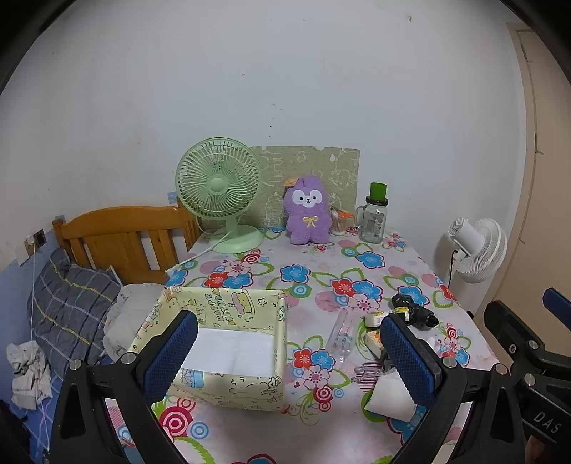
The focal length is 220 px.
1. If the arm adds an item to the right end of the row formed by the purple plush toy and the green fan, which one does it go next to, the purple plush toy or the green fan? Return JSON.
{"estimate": "the purple plush toy"}
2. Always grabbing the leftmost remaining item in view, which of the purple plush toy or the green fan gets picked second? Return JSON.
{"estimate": "the purple plush toy"}
